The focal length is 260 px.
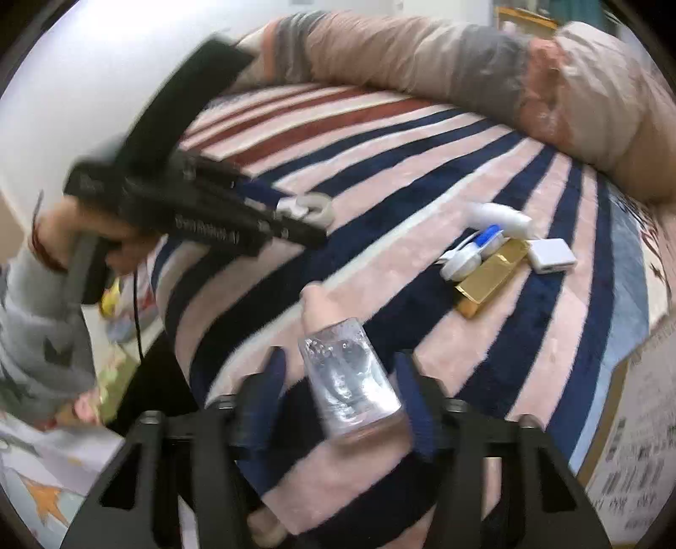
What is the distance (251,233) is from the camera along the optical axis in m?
0.125

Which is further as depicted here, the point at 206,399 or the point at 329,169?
the point at 329,169

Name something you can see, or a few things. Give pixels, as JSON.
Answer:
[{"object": "clear bottle", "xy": [349, 376]}]

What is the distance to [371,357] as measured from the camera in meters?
0.108

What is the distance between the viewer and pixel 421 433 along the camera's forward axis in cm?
7.3

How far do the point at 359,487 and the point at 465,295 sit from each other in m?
0.121

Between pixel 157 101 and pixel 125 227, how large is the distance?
2.67 inches

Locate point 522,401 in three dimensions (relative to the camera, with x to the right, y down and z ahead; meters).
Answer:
(0.106, 0.065, 0.110)

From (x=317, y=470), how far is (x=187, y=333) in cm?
12.6

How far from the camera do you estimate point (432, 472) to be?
0.097 meters

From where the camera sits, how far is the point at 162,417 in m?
0.061

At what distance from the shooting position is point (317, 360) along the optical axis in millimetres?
110

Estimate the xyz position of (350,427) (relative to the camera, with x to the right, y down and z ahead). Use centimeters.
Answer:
(0.5, 5.5, 9.2)

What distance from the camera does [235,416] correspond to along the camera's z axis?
0.224 ft

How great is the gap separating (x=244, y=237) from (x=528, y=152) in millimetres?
463

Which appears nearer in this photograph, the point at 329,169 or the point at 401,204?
the point at 401,204

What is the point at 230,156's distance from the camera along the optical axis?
31.3 cm

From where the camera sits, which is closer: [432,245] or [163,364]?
[432,245]
